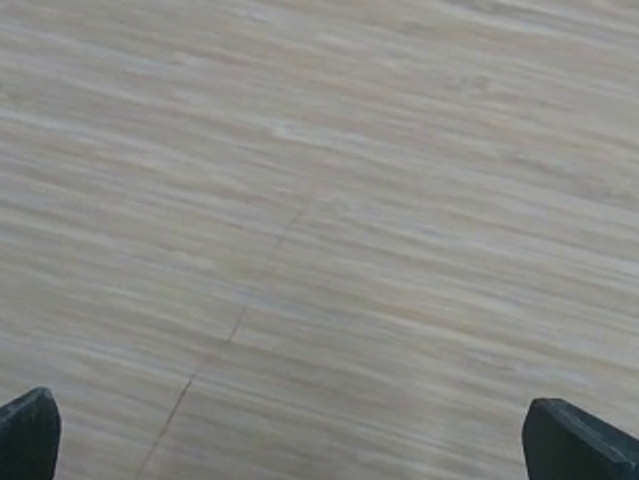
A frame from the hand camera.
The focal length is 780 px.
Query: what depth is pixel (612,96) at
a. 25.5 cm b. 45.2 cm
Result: a
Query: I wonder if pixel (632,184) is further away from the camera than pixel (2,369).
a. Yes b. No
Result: a
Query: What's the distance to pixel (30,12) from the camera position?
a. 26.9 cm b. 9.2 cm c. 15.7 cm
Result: a
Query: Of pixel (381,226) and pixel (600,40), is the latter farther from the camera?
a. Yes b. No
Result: a
